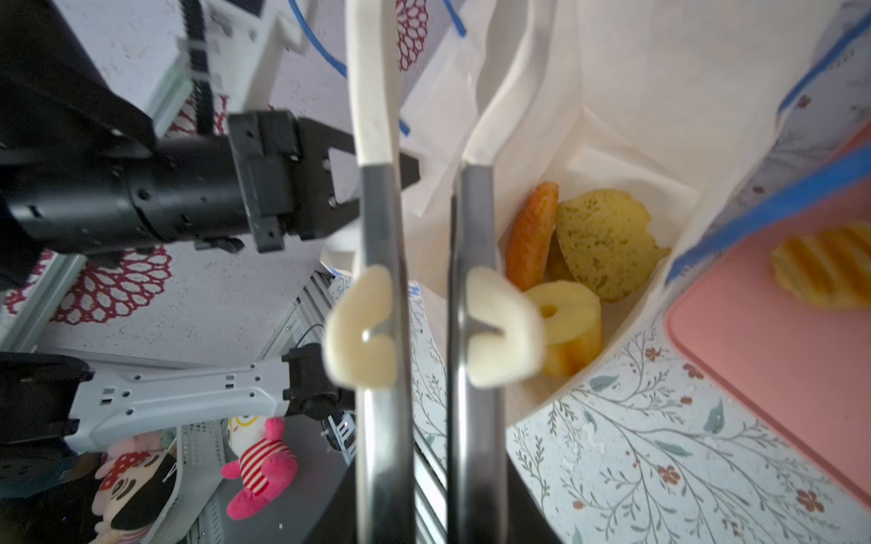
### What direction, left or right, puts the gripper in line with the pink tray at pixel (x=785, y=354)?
With respect to the fingers, the pink tray at pixel (x=785, y=354) is located on the right.

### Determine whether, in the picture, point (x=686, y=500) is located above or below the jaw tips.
In the picture, point (x=686, y=500) is below the jaw tips.

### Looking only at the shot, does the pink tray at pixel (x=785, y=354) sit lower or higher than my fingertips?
The pink tray at pixel (x=785, y=354) is higher in the shot.

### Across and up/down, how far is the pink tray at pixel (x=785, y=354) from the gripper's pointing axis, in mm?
The sideways and vertical offset from the gripper's axis to the pink tray at pixel (x=785, y=354) is 314 millimetres to the right and 100 millimetres down.

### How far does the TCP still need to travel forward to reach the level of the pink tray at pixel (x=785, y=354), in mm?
The pink tray at pixel (x=785, y=354) lies ahead of the gripper tips, along the gripper axis, by 142 millimetres.

